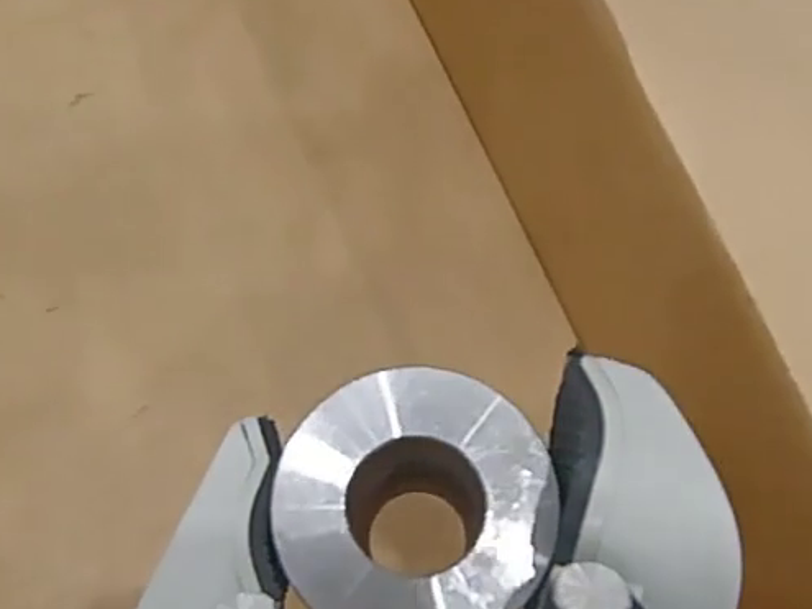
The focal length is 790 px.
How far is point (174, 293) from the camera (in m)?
0.198
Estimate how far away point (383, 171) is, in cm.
20.8
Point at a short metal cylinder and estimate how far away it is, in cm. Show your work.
Pixel: (496, 475)
Edges: (271, 510), (556, 510)
Apparent span = 556 - 271 = 285 px
Physical span ~ 3.9 cm
Distance = focal length * physical span / apparent span = 790 * 3.9 / 285 = 10.8 cm
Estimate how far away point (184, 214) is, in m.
0.202
